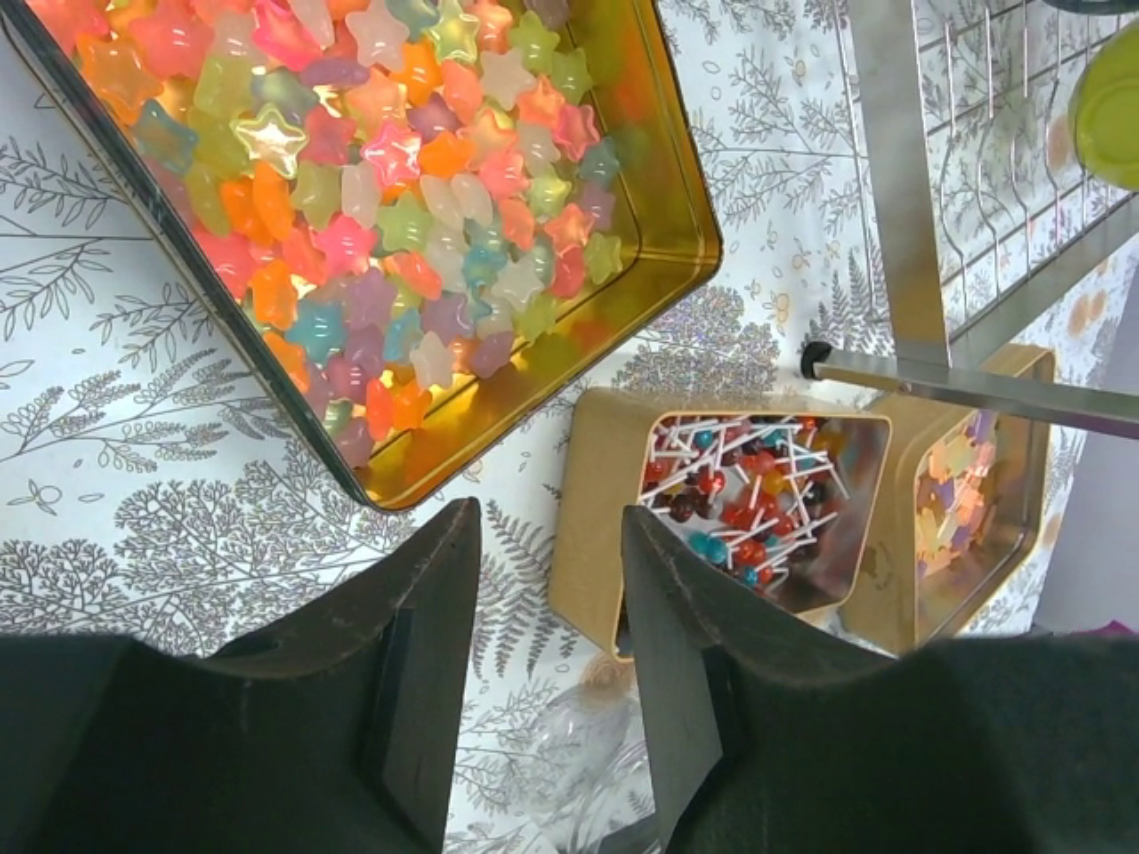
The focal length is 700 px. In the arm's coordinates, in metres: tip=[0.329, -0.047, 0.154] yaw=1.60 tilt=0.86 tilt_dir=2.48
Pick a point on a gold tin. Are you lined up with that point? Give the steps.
Gold tin: pixel (899, 609)
Where the gripper would land if lowered straight down: (348, 413)
Offset right in the picture ≈ 0.352 m
Offset up in the picture ≈ -0.174 m
Picture right, in the arm's axes = (cos(yaw), sin(yaw)) = (cos(1.60), sin(1.60)) = (-0.029, 1.000)
Picture up, in the arm's axes = (-sin(yaw), cos(yaw)) = (-1.000, -0.029)
Move = offset right * picture right + offset up * picture up = 0.352 * (-0.029, 1.000) + (-0.174) * (-1.000, -0.029) = (0.164, 0.357) m
Goal = tip + move = (0.329, -0.047) + (0.164, 0.357) = (0.493, 0.310) m
Distance to move = sqrt(0.164^2 + 0.357^2) = 0.393 m
Lined up (within 0.02 m)? 0.393 >= 0.02, so no
